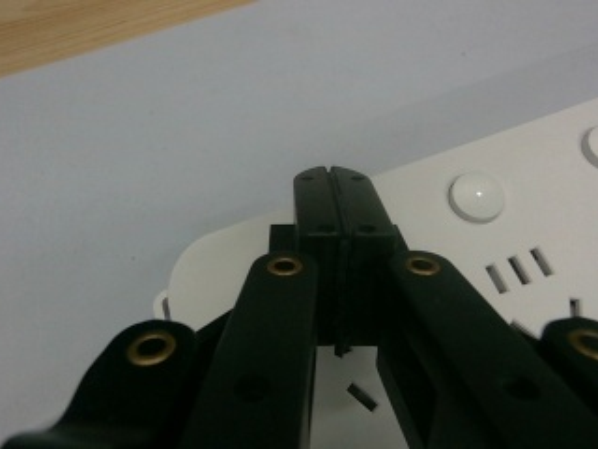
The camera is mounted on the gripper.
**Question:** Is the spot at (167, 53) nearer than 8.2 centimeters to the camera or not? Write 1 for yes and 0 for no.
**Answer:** 0

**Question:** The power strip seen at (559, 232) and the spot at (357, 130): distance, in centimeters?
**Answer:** 8.2

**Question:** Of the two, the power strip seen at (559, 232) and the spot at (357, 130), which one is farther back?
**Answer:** spot at (357, 130)

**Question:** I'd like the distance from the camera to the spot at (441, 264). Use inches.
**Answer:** 3.0

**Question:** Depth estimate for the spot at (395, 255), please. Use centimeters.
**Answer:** 8.0

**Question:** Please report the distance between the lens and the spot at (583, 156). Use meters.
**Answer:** 0.114

